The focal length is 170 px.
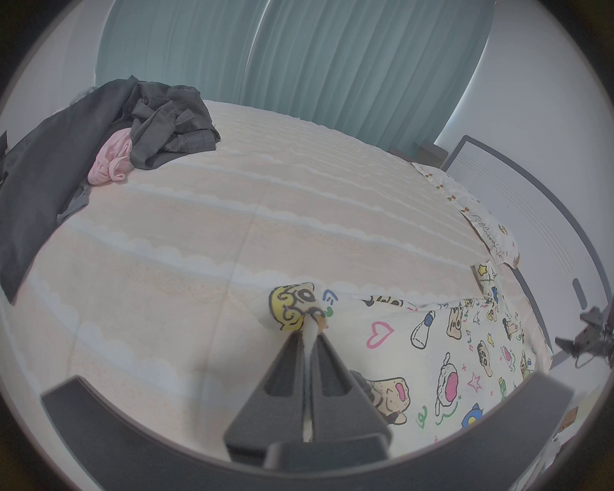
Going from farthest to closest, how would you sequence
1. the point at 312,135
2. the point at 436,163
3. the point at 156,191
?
the point at 436,163 > the point at 312,135 > the point at 156,191

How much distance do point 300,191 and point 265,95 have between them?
1.277 meters

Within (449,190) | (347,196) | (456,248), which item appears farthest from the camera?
(449,190)

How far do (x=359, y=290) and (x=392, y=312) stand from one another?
0.110 feet

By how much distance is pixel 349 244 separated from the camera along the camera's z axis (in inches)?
6.84

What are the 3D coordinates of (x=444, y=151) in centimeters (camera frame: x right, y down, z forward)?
(112.9, -77.6, 98.3)

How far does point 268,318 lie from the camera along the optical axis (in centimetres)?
9.8

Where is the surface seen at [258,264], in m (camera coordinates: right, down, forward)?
(-0.037, 0.014, 0.126)

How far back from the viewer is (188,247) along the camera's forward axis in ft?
0.378

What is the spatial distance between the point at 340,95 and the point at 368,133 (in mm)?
386

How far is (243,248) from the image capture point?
0.430 feet

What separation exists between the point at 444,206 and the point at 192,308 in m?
0.770

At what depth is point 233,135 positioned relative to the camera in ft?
1.050

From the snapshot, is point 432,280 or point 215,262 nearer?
point 215,262

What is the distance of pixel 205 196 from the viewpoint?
0.524 feet

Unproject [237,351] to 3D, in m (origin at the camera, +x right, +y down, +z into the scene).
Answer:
(-0.040, 0.061, 0.082)

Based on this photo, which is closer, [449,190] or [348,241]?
[348,241]

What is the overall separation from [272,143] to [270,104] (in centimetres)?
105.3

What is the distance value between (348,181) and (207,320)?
30.7 cm

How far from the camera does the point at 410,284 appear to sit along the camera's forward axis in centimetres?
15.8

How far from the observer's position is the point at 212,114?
445 mm

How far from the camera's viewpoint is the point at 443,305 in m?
0.145

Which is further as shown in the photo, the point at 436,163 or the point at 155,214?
the point at 436,163
